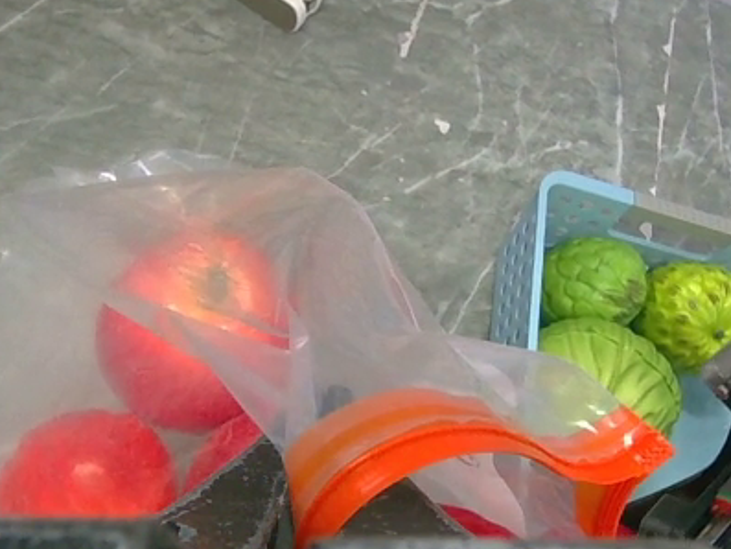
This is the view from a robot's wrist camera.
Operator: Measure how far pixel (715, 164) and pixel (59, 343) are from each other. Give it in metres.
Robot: 0.53 m
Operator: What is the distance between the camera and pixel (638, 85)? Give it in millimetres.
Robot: 622 mm
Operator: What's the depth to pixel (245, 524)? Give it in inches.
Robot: 3 in
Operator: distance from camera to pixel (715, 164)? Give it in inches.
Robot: 24 in
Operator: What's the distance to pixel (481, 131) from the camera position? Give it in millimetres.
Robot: 555 mm
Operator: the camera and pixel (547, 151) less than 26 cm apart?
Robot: no
